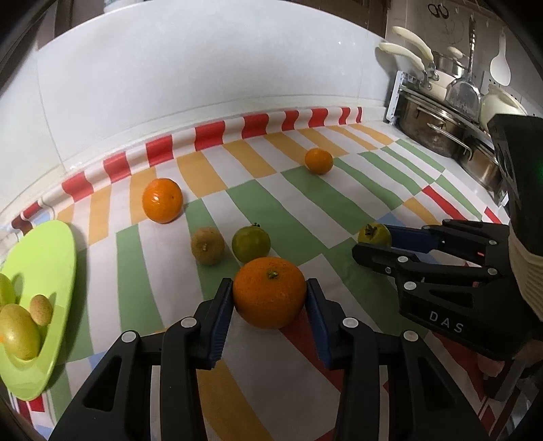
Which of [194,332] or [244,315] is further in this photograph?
[244,315]

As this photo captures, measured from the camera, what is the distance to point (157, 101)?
0.214 m

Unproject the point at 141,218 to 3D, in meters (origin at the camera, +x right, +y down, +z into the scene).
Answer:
(-0.131, -0.013, 0.186)

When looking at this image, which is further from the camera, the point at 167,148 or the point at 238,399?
the point at 167,148

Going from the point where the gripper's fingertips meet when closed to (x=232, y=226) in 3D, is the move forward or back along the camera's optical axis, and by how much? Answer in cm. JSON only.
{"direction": "forward", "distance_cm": 5.2}

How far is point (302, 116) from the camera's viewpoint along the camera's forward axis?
1.076 feet

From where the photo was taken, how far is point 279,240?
0.174 m

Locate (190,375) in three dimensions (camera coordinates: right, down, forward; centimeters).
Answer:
(-2.4, 4.4, 5.0)

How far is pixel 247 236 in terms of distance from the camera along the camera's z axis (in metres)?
0.147

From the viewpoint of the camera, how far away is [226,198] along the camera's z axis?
20.8 centimetres

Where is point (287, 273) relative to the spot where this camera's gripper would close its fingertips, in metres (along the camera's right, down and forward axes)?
(0.010, -0.012, -0.024)

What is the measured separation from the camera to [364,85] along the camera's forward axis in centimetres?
37.3

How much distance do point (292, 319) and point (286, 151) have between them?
0.788 ft

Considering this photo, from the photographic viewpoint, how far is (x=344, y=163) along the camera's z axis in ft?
0.888

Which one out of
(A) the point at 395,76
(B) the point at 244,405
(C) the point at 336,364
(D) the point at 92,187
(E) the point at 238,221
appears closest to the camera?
(C) the point at 336,364

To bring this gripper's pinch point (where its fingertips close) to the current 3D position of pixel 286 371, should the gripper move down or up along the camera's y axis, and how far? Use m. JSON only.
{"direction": "down", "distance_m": 0.051}

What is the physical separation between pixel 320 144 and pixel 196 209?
0.731ft

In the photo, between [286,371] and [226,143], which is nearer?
[286,371]

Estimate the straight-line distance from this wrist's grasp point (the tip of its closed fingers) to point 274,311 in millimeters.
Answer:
33

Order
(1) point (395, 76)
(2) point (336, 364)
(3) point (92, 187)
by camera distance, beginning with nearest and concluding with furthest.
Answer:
(2) point (336, 364)
(3) point (92, 187)
(1) point (395, 76)

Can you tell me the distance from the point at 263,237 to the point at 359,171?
0.189 m

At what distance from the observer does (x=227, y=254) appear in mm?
163

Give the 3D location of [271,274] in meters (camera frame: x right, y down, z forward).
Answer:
(0.001, 0.022, 0.103)

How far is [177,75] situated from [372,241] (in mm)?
300

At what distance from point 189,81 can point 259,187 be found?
0.613ft

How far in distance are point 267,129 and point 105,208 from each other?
0.884 ft

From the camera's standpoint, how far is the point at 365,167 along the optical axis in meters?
0.268
